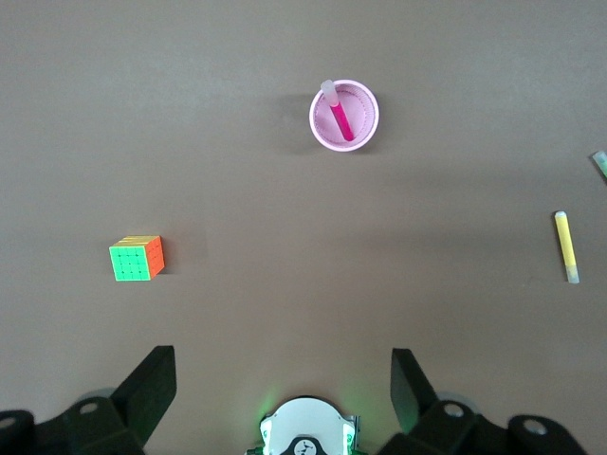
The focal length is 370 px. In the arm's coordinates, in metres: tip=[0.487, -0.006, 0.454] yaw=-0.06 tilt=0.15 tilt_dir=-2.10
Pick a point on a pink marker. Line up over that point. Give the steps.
Pink marker: at (327, 87)
Where the gripper would land: (318, 208)
Offset right in the picture ≈ 0.018 m
Offset up in the picture ≈ 0.171 m
Picture right, in the arm's axes = (cos(yaw), sin(yaw)) = (cos(-0.06), sin(-0.06)) = (0.998, -0.060)
Picture up, in the arm's axes = (-sin(yaw), cos(yaw)) = (0.060, 0.998)
Move = offset right × picture right + offset up × picture up = 0.018 × (0.998, -0.060) + 0.171 × (0.060, 0.998) = (0.028, 0.170) m
Goal = tip + move = (0.487, -0.006) + (0.028, 0.170) = (0.515, 0.164) m
Length of the move = √(0.028² + 0.170²) = 0.172 m
Lined up to begin with (within 0.02 m)? 0.172 ≥ 0.02, so no
